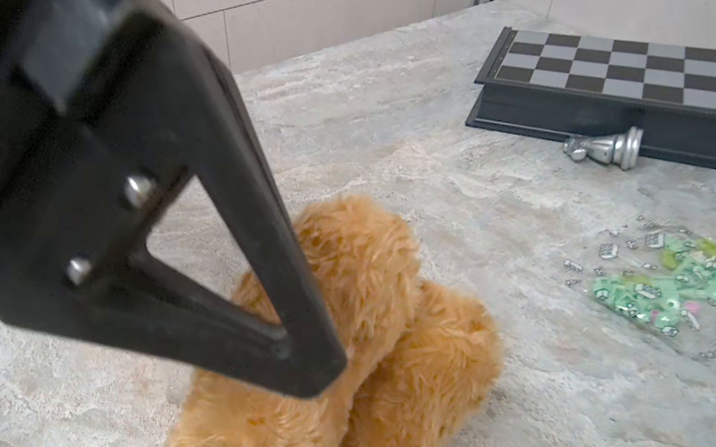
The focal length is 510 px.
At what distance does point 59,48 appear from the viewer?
7.5 centimetres

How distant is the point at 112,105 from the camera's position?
0.304 ft

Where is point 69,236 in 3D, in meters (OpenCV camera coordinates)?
(-0.060, 0.002, 0.097)

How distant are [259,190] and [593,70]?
1.560 feet

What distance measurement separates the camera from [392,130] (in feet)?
1.687

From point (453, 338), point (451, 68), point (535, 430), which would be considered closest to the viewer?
point (453, 338)

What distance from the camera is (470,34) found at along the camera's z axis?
692mm

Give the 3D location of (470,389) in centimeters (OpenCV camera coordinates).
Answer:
(4.5, 6.7, 22.0)

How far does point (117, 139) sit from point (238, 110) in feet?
0.094

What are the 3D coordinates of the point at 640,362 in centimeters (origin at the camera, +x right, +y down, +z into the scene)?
(15.5, 7.7, 31.9)

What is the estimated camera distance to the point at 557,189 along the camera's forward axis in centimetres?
44.7

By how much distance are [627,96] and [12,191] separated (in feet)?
1.586

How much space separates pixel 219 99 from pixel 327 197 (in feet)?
1.076

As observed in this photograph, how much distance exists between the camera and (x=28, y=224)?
9.4 cm

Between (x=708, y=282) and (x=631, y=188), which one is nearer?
(x=708, y=282)

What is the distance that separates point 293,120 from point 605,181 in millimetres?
271

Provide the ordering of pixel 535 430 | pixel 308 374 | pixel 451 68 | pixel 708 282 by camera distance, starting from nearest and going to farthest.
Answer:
pixel 308 374
pixel 535 430
pixel 708 282
pixel 451 68

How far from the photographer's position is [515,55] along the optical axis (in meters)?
0.544

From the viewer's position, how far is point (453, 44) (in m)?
0.666

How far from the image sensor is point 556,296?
1.168 feet

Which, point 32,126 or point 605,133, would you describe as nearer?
point 32,126

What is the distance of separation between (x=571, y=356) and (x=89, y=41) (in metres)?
0.308

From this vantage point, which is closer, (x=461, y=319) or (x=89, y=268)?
(x=89, y=268)
